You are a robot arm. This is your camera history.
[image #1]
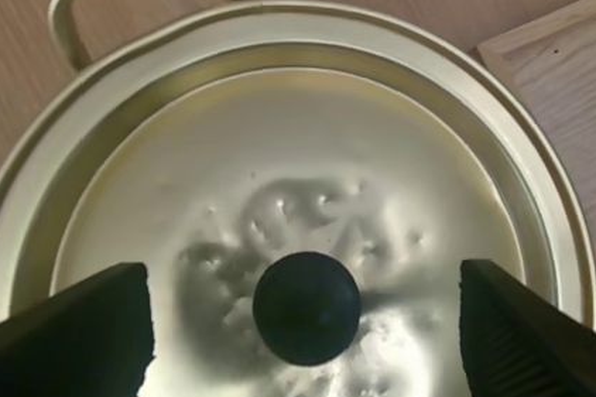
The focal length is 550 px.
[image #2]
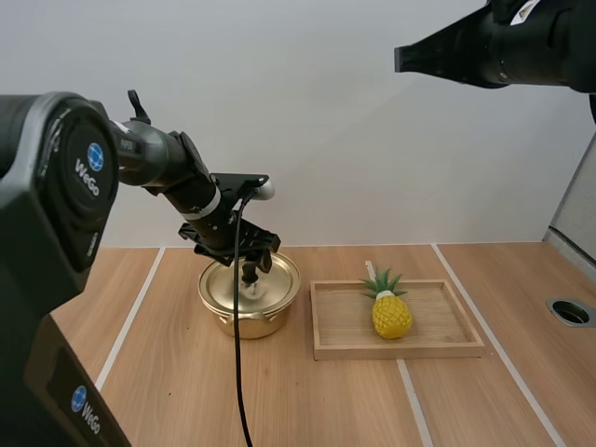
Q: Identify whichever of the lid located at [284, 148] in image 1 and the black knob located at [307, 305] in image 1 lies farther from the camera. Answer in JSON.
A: {"estimate": "lid"}
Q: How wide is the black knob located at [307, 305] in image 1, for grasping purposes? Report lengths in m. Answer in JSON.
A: {"estimate_m": 0.025}
